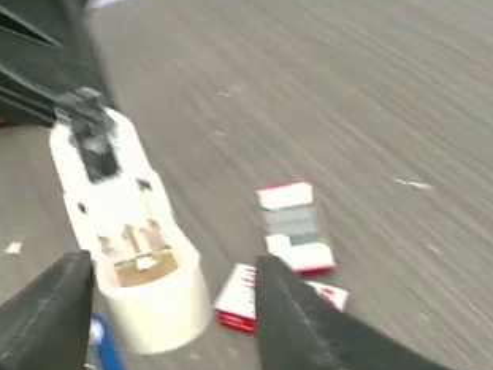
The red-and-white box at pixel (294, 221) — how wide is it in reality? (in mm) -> 40 mm, roughly.
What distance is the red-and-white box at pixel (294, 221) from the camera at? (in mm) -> It's about 425 mm away.
